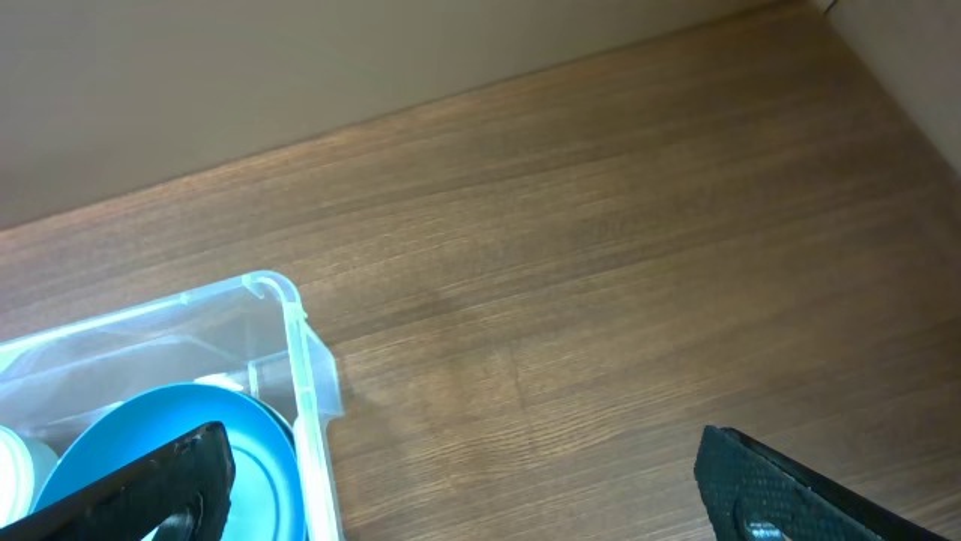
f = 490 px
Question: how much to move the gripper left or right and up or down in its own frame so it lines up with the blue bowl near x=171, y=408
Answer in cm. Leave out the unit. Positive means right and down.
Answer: -23.4, 17.9

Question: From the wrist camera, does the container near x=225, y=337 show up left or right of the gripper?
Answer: left

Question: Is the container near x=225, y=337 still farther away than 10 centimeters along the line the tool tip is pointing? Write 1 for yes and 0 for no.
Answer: 1

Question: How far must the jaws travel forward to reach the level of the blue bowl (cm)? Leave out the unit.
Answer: 21.9

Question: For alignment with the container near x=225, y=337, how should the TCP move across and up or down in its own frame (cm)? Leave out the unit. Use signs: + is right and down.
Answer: -19.4, 13.2

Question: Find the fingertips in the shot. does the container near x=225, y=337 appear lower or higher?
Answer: higher

